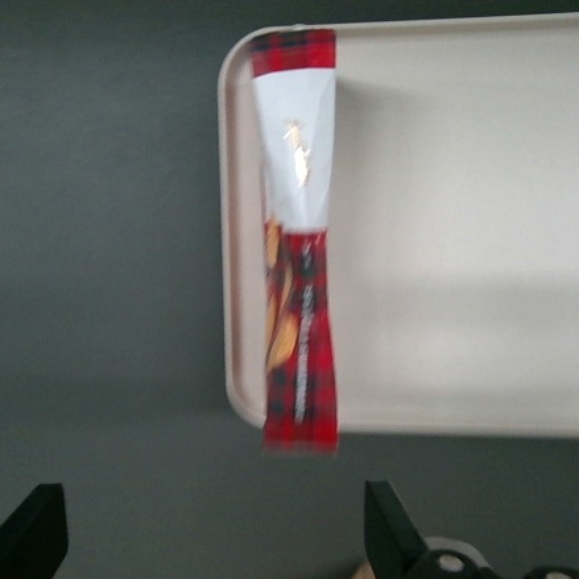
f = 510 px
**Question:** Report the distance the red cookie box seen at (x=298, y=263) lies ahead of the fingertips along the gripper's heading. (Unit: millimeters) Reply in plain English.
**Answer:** Along the gripper's pointing direction, the red cookie box seen at (x=298, y=263) lies ahead of the fingertips by 98 millimeters.

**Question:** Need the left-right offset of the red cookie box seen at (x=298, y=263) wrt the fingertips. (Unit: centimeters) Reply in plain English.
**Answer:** The lateral shift required before the jaws line up with the red cookie box seen at (x=298, y=263) is 3.7 centimeters to the right.

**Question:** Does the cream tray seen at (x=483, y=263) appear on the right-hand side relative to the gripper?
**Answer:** yes

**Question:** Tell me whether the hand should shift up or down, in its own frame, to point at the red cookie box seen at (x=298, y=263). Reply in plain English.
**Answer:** To aim directly at the red cookie box seen at (x=298, y=263), the end effector must shift, in its own frame, up.

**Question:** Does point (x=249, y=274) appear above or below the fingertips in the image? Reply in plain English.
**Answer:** Point (x=249, y=274) appears above the fingertips in the image.

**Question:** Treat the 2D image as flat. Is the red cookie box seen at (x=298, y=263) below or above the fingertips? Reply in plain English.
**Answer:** In the 2D image, the red cookie box seen at (x=298, y=263) is above the fingertips.

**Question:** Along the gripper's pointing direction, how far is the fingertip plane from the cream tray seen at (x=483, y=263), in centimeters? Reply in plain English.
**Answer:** The along-axis distance from the fingertips to the cream tray seen at (x=483, y=263) works out to 18.8 centimeters.

